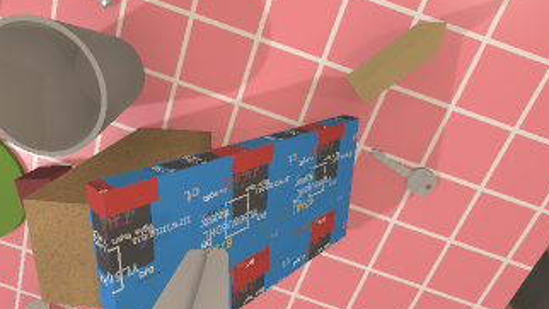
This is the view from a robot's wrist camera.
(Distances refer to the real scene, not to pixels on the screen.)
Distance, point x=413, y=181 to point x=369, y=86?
about 9 cm
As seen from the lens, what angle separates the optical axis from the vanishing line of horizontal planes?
about 71°
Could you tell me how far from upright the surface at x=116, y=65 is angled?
about 9°
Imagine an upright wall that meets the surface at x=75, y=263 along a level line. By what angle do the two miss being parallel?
about 90°
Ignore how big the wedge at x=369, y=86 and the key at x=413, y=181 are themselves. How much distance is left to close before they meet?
about 3 cm
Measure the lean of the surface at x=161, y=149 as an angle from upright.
about 0°
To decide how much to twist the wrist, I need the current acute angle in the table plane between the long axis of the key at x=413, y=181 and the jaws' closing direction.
about 33°
